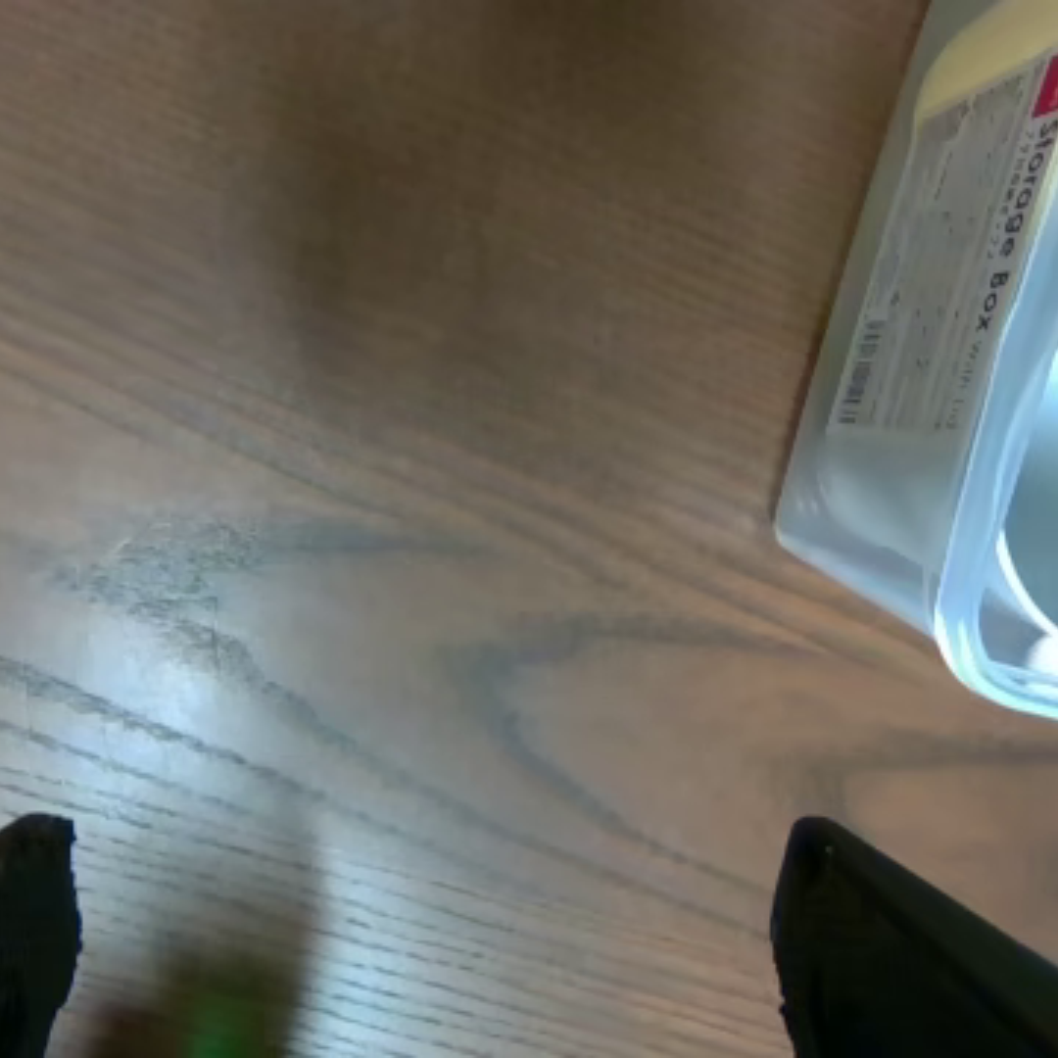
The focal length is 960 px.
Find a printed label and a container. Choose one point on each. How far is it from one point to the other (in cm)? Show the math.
Printed label: pixel (944, 280), depth ≈ 19.8 cm
Container: pixel (1030, 72), depth ≈ 18.5 cm
Offset across the image ≈ 3.9 cm
Depth offset = 19.8 - 18.5 = 1.3 cm
Total distance = sqrt(offset across the image^2 + depth offset^2) = sqrt(3.9^2 + 1.3^2) = 4.1 cm
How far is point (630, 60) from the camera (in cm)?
24.6
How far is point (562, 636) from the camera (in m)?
0.272
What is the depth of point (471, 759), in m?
0.276
